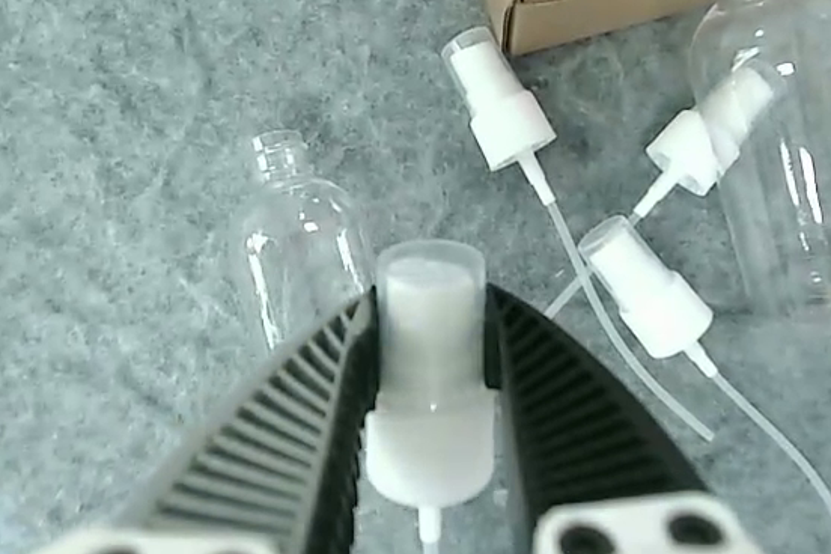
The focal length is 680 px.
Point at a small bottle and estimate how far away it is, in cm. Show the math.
Pixel: (300, 234)
Edges: (235, 260), (345, 192)
Span in pixels = √((345 - 235)² + (260 - 192)²) = 129 px
Real span ≈ 4.2 cm
Depth = focal length · real span / span in pixels = 680 · 4.2 / 129 = 22.1 cm
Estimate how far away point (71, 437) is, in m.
0.23
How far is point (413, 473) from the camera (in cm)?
12.8
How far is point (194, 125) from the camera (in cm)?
22.5
